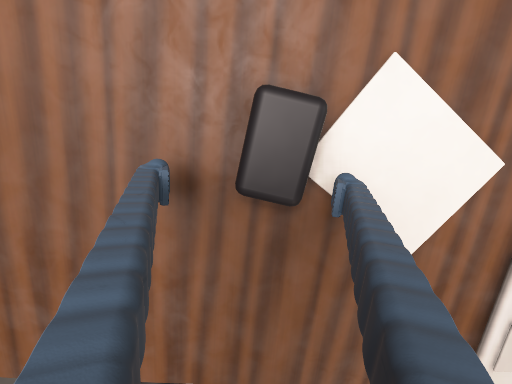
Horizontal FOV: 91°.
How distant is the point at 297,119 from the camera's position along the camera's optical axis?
291mm

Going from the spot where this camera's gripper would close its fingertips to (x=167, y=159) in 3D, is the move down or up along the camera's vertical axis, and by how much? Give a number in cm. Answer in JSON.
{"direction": "up", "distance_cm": 3.5}

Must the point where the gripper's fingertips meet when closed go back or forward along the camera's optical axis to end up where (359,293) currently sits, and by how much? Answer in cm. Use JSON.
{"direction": "back", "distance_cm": 17.9}

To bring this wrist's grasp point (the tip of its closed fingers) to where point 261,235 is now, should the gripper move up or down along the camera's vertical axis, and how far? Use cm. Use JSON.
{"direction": "down", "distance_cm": 7.1}

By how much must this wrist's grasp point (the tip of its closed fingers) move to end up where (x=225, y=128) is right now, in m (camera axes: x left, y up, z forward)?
(0.035, 0.074, 0.021)

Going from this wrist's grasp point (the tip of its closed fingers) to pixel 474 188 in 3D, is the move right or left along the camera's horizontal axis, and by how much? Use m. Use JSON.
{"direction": "right", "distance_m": 0.307}

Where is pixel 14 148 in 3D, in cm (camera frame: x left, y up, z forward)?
(31.1, 5.6, 32.4)

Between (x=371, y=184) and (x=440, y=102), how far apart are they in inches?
5.11

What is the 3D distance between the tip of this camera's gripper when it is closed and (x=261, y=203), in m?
0.06

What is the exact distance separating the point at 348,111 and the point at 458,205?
21.1 centimetres

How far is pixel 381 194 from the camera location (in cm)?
34.8

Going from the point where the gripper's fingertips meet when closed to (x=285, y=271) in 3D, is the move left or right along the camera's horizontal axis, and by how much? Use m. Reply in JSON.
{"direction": "right", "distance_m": 0.049}

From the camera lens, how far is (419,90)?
0.31 meters

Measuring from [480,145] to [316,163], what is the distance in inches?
8.59

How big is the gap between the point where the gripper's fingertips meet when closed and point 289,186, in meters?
0.05

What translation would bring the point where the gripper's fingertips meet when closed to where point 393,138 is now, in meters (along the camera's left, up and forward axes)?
(-0.183, 0.062, 0.025)

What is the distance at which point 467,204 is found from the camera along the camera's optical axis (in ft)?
1.18

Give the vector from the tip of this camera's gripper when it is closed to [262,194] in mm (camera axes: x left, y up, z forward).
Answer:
(-13, -11, 13)

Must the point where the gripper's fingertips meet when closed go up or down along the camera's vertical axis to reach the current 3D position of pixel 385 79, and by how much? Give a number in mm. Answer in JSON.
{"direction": "up", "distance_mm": 130}

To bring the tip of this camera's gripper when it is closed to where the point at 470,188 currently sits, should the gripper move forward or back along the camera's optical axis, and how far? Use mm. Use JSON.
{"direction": "forward", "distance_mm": 46}
